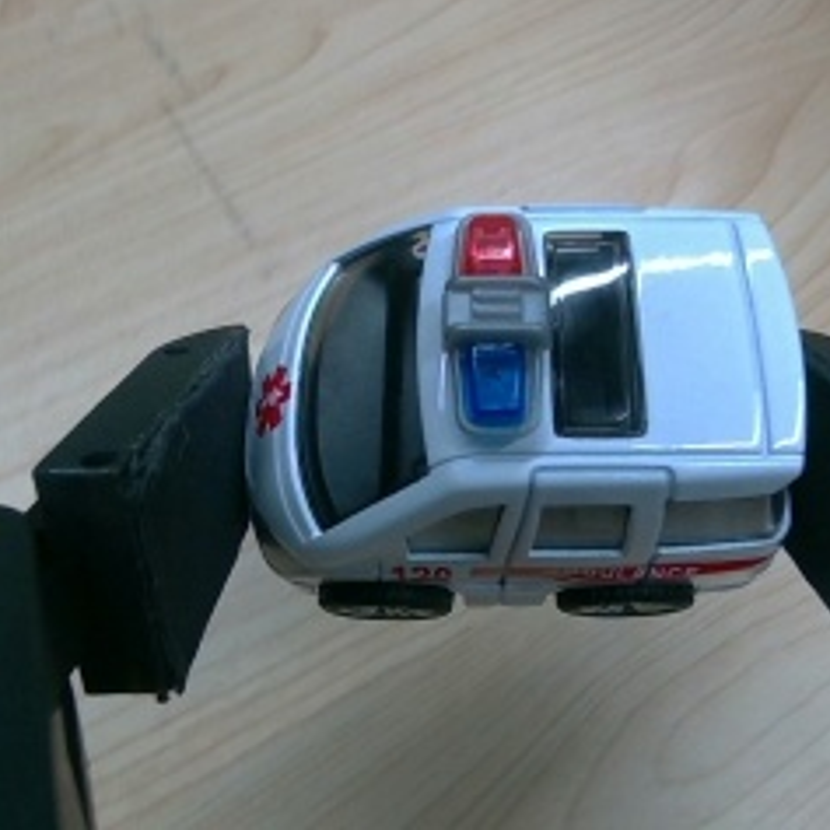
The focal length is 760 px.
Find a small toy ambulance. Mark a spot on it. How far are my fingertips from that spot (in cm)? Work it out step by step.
Where the fingertips would meet: at (492, 376), depth ≈ 10.8 cm
Small toy ambulance: at (527, 418), depth ≈ 8.1 cm
Ahead = object depth − fingertip depth = 8.1 − 10.8 = -2.7 cm
Right of the fingertips ≈ 0.3 cm
Down from the fingertips ≈ 0.6 cm
Straight-line distance = √(ahead² + right² + down²) = √((-2.7)² + 0.3² + 0.6²) = 2.8 cm
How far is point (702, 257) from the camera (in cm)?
9.1
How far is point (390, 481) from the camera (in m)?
0.087
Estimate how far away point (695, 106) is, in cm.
23.0
